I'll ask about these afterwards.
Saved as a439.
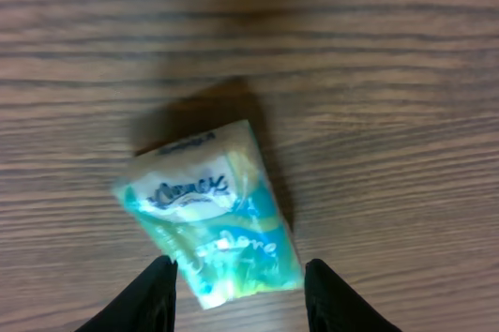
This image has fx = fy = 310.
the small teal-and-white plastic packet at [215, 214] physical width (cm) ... 4.9
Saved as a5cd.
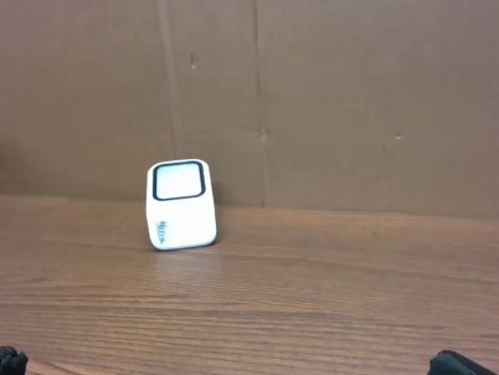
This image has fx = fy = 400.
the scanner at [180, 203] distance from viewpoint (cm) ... 52.8
